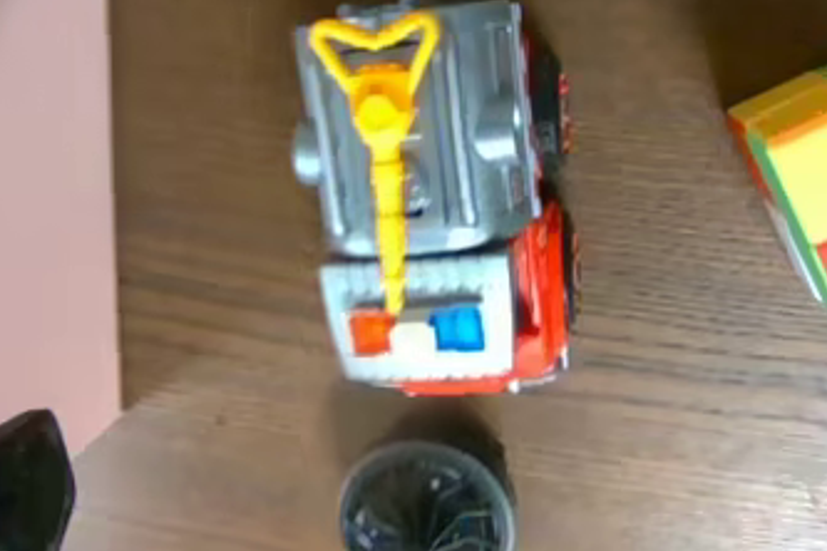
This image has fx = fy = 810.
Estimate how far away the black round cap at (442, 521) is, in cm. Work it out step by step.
True size ≈ 5.0 cm
Edges: (341, 521), (515, 521)
Size in the image = 515 - 341 = 174 px
Depth = focal length * true size / size in the image = 810 * 5.0 / 174 = 23.3 cm
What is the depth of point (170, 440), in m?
0.27
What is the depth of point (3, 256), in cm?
19.8
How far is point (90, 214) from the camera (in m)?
0.24
